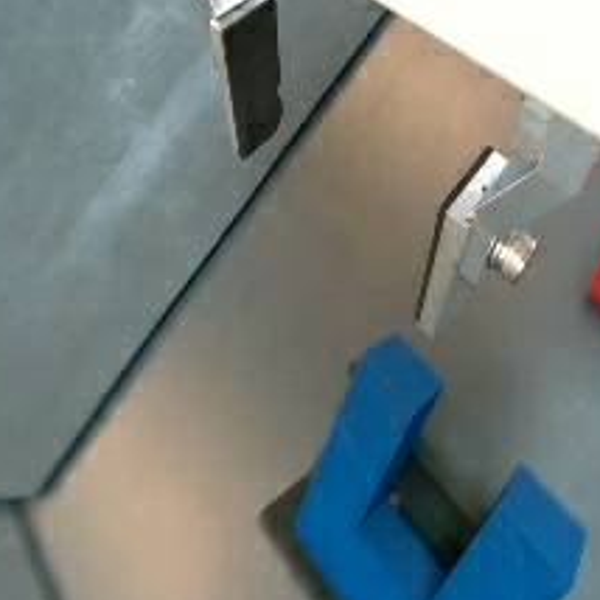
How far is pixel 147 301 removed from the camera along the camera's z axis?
335mm

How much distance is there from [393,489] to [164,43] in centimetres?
27.6

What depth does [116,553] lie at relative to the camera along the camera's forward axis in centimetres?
30.6

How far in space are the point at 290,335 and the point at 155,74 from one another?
0.172 metres

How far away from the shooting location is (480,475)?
24.9cm

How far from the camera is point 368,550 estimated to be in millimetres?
209

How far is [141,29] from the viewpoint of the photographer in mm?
314

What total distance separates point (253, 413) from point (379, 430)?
130mm

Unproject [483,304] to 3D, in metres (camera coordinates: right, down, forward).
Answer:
(0.117, 0.002, 0.274)

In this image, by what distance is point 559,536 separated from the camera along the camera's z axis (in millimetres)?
160

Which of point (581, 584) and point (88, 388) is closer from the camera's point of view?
point (581, 584)

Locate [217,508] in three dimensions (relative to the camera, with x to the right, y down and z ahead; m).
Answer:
(-0.055, 0.105, 0.293)

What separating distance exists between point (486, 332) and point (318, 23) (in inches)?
8.63

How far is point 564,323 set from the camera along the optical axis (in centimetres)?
25.6

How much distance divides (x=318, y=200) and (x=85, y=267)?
0.574ft

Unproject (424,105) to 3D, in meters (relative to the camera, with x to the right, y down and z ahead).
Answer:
(0.094, -0.111, 0.327)

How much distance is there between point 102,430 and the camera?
1.107 feet

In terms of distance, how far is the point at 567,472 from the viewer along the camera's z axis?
236 millimetres

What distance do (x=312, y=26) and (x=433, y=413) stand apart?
0.783 feet

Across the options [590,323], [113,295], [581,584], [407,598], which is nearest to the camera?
[407,598]

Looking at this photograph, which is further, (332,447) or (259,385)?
(259,385)

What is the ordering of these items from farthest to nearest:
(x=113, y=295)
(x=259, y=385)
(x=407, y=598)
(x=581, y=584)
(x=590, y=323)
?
(x=113, y=295) → (x=259, y=385) → (x=590, y=323) → (x=581, y=584) → (x=407, y=598)
